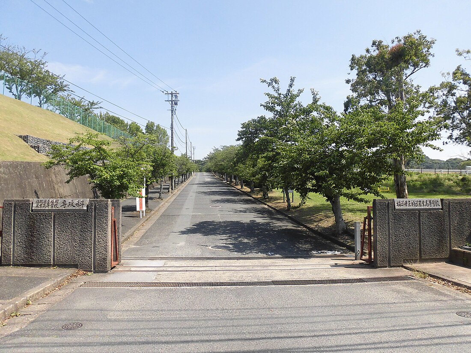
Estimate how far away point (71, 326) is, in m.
4.320
